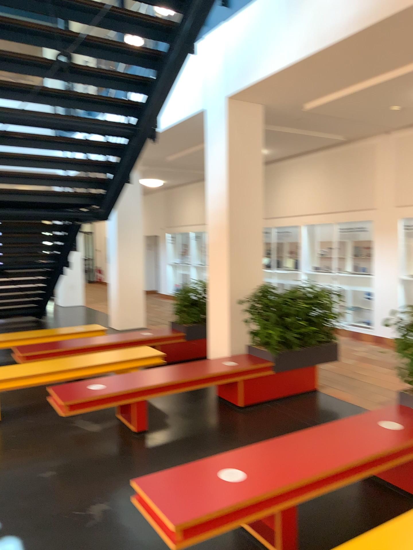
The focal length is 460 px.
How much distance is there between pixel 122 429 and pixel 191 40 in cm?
376

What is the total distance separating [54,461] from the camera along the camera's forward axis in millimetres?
3648

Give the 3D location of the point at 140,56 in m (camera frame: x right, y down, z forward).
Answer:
(-0.66, -2.13, 4.57)

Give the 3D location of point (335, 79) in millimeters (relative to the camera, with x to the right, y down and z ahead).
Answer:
(1311, -1914, 4625)

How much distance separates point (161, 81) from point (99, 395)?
3.17 metres

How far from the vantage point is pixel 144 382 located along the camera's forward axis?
4363 millimetres

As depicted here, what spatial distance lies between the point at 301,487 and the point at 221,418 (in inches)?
85.2

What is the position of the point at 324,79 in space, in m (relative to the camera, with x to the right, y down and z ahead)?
(1.21, -1.92, 4.64)

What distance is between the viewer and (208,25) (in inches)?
171

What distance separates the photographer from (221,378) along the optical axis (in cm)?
455

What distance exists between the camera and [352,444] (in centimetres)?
288

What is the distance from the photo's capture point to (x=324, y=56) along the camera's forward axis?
439 centimetres

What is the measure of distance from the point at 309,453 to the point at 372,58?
360cm

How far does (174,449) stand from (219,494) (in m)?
1.59

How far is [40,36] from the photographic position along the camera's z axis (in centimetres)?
407

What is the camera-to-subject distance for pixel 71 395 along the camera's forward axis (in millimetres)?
4074

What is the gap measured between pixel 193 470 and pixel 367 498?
4.34ft

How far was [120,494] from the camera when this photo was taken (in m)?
3.18
